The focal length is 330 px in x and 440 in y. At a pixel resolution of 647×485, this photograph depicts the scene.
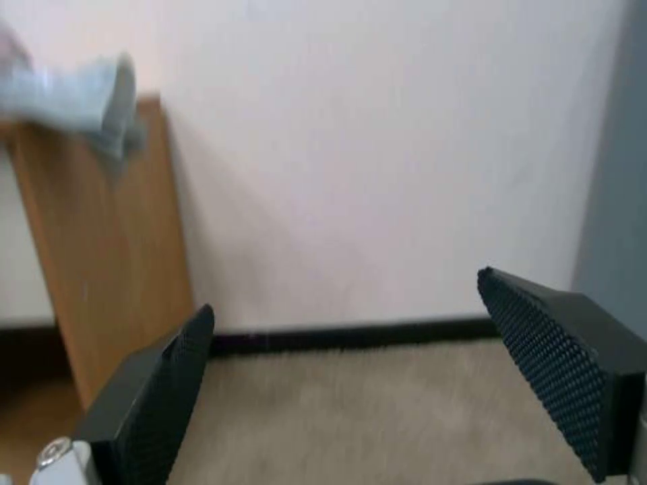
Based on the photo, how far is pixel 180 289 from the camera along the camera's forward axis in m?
0.645

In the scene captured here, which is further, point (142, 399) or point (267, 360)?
point (267, 360)

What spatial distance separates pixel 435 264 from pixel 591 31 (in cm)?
42.2

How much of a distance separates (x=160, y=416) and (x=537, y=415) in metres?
0.723

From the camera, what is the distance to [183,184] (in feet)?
2.096

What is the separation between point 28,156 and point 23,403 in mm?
435

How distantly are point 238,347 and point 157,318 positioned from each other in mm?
224

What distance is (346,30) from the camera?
571 mm

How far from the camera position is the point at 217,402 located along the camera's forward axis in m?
0.654

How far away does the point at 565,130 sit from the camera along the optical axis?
628mm

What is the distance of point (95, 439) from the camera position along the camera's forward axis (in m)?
0.075

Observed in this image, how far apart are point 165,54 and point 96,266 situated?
1.058 feet

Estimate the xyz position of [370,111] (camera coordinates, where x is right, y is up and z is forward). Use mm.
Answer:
(86, 191, 610)

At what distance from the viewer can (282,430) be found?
0.604 m

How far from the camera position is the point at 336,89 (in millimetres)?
597

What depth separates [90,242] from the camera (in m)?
0.396

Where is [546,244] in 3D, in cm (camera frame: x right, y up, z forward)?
(48.0, 0.5, 69.6)

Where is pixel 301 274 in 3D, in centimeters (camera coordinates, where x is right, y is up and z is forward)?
(-4.9, -4.5, 70.2)

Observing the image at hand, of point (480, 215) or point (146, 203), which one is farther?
point (480, 215)

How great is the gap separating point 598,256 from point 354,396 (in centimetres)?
53.6

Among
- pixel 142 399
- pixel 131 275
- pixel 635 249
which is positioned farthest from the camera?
pixel 635 249

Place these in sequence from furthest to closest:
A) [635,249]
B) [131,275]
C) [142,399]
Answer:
[635,249], [131,275], [142,399]

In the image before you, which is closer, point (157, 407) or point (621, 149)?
point (157, 407)
